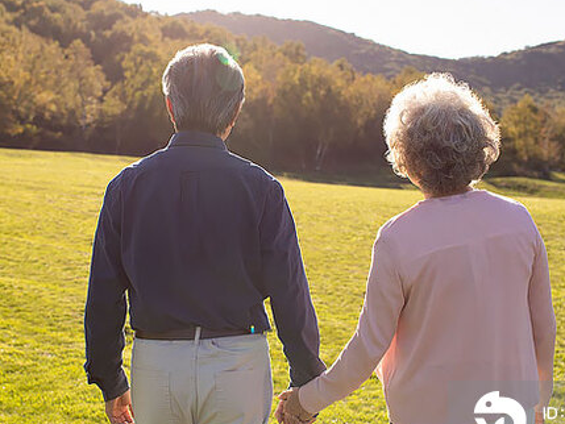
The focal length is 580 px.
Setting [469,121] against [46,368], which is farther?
[46,368]

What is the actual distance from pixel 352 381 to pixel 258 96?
63.0 m

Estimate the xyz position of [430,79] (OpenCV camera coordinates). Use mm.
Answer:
(658, -593, 2672)

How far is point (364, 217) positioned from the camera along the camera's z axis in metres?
21.9

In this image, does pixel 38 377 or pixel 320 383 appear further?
pixel 38 377

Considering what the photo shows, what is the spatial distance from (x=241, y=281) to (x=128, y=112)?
61488 mm

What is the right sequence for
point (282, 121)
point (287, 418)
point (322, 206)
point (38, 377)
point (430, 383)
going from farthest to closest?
1. point (282, 121)
2. point (322, 206)
3. point (38, 377)
4. point (287, 418)
5. point (430, 383)

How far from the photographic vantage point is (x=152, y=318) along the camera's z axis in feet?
8.51

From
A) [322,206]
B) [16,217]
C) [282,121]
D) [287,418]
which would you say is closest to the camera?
[287,418]

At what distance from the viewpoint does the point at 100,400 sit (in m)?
6.76

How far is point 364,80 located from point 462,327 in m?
70.8

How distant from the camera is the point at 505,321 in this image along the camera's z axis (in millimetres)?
2434

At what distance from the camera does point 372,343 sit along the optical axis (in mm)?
2536

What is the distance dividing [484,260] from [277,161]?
6294cm

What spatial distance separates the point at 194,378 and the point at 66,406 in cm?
466

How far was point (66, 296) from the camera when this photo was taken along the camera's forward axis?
11033mm

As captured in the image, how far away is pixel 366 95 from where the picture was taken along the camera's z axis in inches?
2701

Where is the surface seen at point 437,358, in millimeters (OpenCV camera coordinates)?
(639, 608, 2434)

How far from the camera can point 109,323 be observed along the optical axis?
111 inches

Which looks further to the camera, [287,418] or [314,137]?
[314,137]

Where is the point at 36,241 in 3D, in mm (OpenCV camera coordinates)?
(-6536, 785, 14923)

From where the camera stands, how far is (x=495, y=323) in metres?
2.42

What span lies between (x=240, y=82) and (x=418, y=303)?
1.32 m
